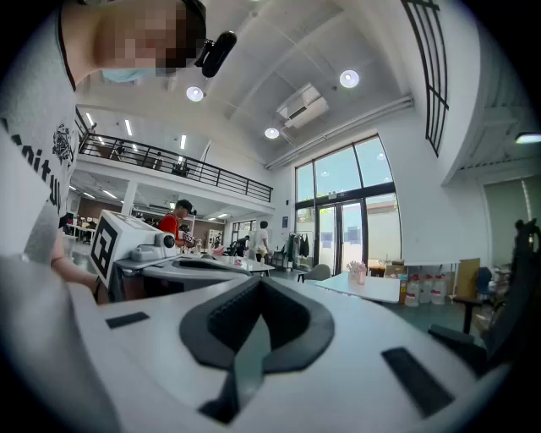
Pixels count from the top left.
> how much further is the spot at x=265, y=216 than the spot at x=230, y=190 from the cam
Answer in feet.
5.2 ft.
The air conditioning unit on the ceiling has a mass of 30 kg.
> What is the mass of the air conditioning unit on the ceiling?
30 kg
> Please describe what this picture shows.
A wide-angle view shows a spacious white room with tables, several people, tall windows with glass doors, and a railed upper level, with pale and black gripper parts in the foreground.
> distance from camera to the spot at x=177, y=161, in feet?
13.1 ft.
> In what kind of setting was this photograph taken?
It was taken in a bright, high-ceilinged indoor workspace with a railed upper level.
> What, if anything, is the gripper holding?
The gripper does not appear to be holding anything.
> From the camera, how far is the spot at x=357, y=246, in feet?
10.5 ft.
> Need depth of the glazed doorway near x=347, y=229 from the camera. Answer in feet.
11.6 ft.
